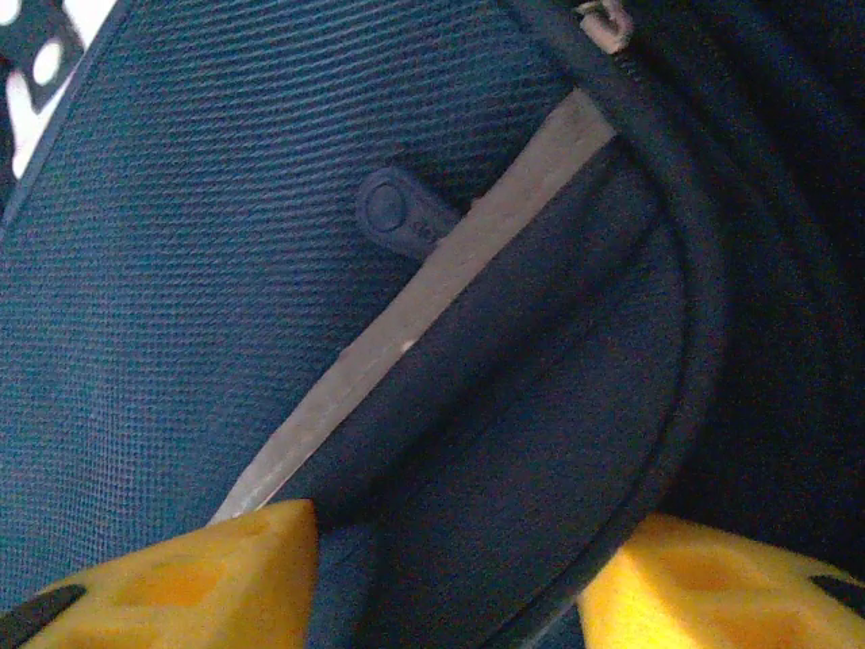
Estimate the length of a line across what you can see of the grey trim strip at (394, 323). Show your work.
Actual span ~ 10.4 cm
Edge pixels: (215, 513), (597, 109)
Span in pixels = sqrt((597 - 215)**2 + (513 - 109)**2) = 556 px
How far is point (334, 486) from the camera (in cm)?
9.4
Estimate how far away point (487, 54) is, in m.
0.084
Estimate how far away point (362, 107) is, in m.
0.092
